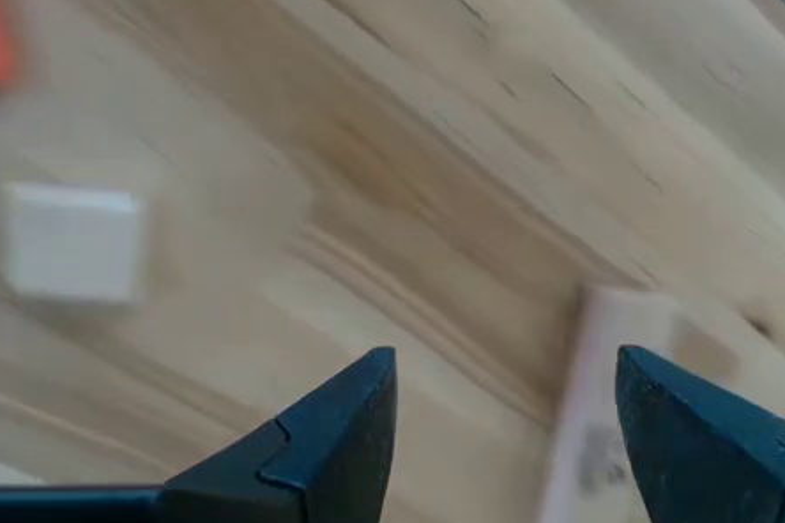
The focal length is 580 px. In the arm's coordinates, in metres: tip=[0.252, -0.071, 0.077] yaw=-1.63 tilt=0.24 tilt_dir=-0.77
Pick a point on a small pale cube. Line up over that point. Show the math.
Small pale cube: pixel (73, 242)
Where the gripper would land: (446, 279)
Offset right in the image ~ -0.108 m
Offset up in the image ~ 0.017 m
Image right, in the arm's axes = (cos(yaw), sin(yaw)) = (cos(-1.63), sin(-1.63)) = (-0.059, -0.998)
Image up, in the arm's axes = (-sin(yaw), cos(yaw)) = (0.998, -0.059)
Move = offset right * image right + offset up * image up = -0.108 * (-0.059, -0.998) + 0.017 * (0.998, -0.059) = (0.023, 0.107) m
Target = tip + move = (0.252, -0.071) + (0.023, 0.107) = (0.275, 0.036) m
Length of the move = sqrt(0.023**2 + 0.107**2) = 0.109 m
Already lined up (within 0.02 m)? 0.109 >= 0.02, so no
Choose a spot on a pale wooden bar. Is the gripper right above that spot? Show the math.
Pale wooden bar: pixel (600, 456)
Where the gripper would land: (446, 279)
Offset right in the image ~ 0.056 m
Offset up in the image ~ -0.066 m
Image right, in the arm's axes = (cos(yaw), sin(yaw)) = (cos(-1.63), sin(-1.63)) = (-0.059, -0.998)
Image up, in the arm's axes = (-sin(yaw), cos(yaw)) = (0.998, -0.059)
Move = offset right * image right + offset up * image up = 0.056 * (-0.059, -0.998) + (-0.066) * (0.998, -0.059) = (-0.069, -0.052) m
Target = tip + move = (0.252, -0.071) + (-0.069, -0.052) = (0.183, -0.123) m
Length of the move = sqrt((-0.069)**2 + (-0.052)**2) = 0.086 m
Lined up (within 0.02 m)? 0.086 >= 0.02, so no
